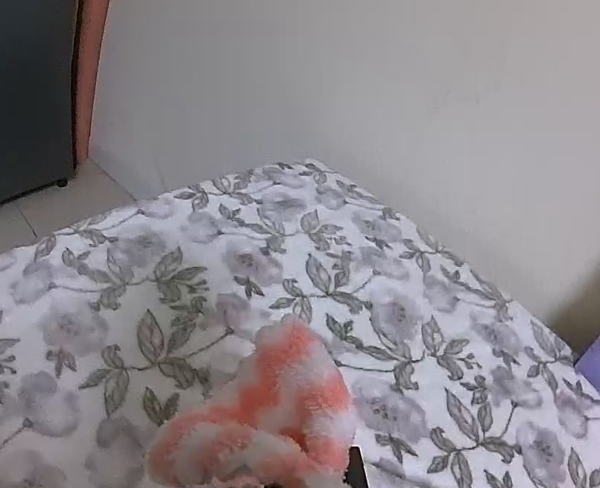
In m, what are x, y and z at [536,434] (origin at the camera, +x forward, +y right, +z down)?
(0.376, 0.237, 0.178)

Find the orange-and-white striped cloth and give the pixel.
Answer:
(267, 428)

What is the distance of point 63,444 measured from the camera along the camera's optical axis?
27.2cm

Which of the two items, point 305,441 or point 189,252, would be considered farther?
point 189,252

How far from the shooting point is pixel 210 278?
0.445 m

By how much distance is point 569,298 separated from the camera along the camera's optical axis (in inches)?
20.71

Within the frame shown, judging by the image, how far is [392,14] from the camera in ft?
1.949

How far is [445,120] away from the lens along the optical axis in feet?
1.935

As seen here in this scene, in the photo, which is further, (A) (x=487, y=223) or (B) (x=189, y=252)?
(A) (x=487, y=223)

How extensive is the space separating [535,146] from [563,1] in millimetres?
197

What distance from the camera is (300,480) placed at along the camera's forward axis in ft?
0.268

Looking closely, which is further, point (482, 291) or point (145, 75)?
point (145, 75)

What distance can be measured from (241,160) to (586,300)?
663 millimetres

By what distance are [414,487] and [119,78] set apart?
1.234 meters

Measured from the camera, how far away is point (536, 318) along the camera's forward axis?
1.843 ft

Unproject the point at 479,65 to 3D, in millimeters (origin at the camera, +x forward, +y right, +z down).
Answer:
(532, 228, -245)

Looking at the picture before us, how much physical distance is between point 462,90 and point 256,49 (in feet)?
1.317

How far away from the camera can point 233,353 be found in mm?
376
